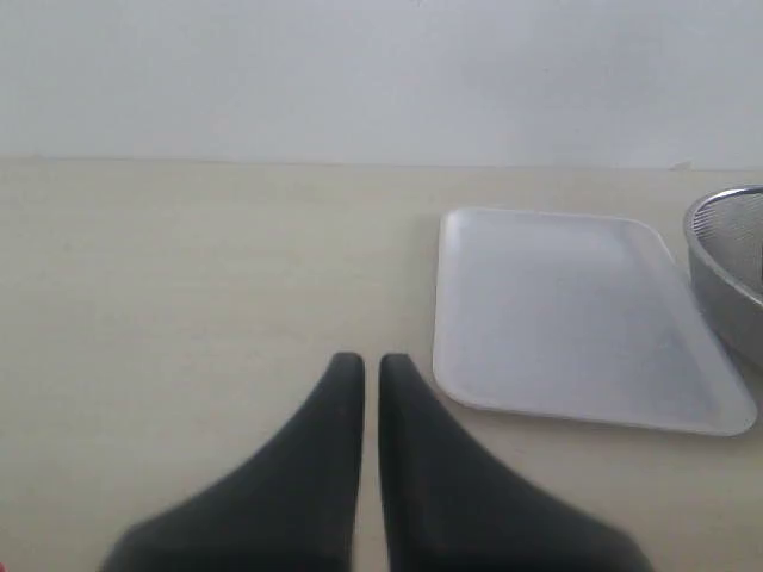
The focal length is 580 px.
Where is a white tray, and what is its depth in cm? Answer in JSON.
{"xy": [568, 318], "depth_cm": 43.9}
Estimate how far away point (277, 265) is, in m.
0.487
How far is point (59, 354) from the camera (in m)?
0.389
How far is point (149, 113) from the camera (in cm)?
62.2
